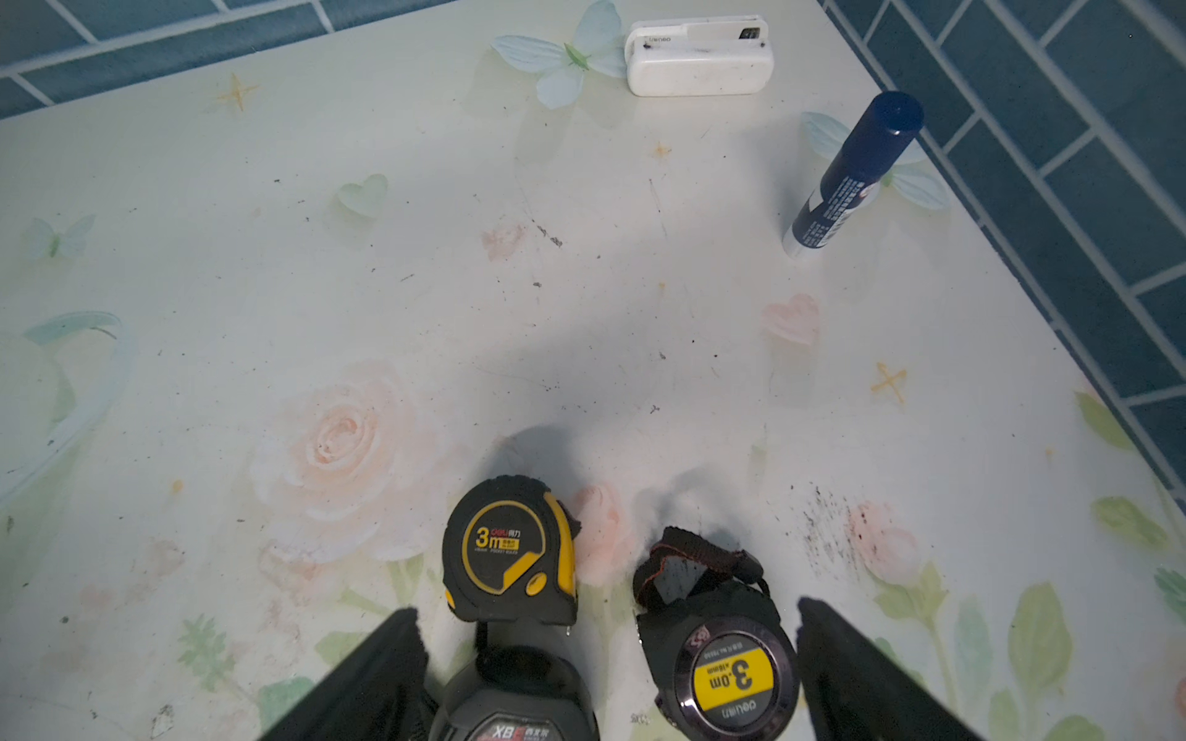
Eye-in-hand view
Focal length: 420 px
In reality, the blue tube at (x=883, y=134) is 1.0 inches wide.
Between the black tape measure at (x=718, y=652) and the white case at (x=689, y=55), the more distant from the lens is the white case.
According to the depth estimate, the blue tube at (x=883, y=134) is 7.8 inches from the camera.
